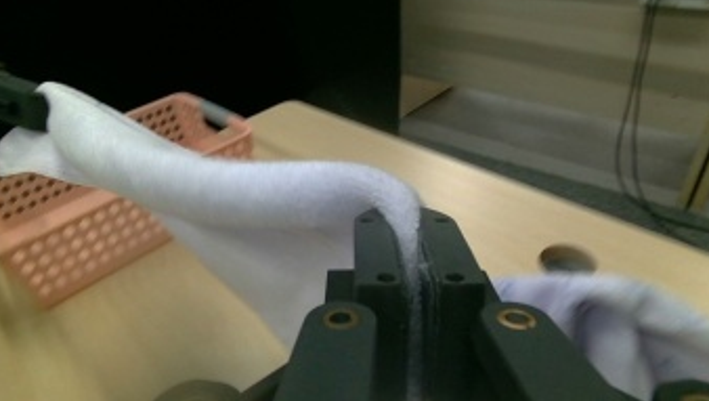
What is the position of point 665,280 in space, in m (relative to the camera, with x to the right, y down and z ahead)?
(0.268, 0.069, 0.385)

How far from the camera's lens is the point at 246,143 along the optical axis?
539mm

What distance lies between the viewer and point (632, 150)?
152.3cm

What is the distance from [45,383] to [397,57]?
1.302 meters

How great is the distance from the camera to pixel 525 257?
1.408 feet

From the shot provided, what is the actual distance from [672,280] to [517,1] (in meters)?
1.244

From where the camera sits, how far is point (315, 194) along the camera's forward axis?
122mm

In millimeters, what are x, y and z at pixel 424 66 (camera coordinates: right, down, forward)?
(268, -510, 1752)

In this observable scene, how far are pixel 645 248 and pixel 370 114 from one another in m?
1.132

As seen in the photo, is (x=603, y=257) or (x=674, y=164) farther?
(x=674, y=164)

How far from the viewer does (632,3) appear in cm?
120.1

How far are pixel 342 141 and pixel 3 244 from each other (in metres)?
0.412

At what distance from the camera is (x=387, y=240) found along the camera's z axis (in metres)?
0.092

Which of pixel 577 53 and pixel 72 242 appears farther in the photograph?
pixel 577 53

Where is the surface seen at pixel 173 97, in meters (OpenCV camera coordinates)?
(-0.262, -0.148, 0.665)

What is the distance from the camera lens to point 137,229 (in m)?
0.494

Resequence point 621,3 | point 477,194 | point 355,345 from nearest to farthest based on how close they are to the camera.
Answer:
point 355,345, point 477,194, point 621,3

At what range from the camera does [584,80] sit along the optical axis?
138.4 centimetres

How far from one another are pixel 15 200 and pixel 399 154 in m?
0.484

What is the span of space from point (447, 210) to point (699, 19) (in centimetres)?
107.7

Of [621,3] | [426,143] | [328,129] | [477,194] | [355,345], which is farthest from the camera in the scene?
[426,143]

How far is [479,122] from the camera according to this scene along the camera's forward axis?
1.956 meters

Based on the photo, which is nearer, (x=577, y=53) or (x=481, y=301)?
(x=481, y=301)
